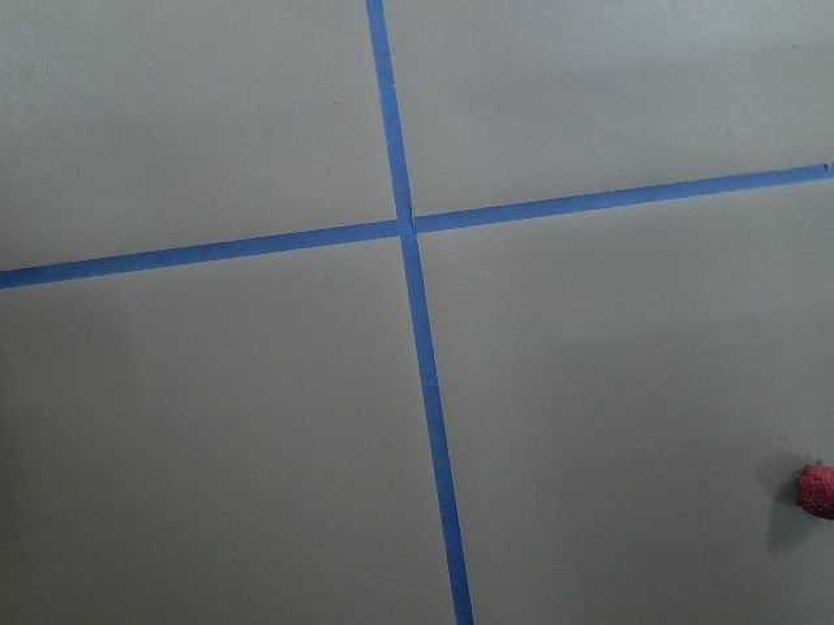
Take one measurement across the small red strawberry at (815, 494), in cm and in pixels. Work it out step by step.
Real size ≈ 2.8 cm
Endpoints: (815, 465), (815, 514)
Size in pixels = 514 - 465 = 49 px
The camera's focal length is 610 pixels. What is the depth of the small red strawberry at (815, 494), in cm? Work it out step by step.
Distance from the camera = focal length · real size / size in pixels = 610 · 2.8 / 49 = 34.9 cm
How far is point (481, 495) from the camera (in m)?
0.349
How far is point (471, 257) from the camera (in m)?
0.355
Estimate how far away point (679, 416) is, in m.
0.359
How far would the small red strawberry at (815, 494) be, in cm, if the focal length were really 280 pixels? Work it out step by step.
Distance from the camera = focal length · real size / size in pixels = 280 · 2.8 / 49 = 16.0 cm
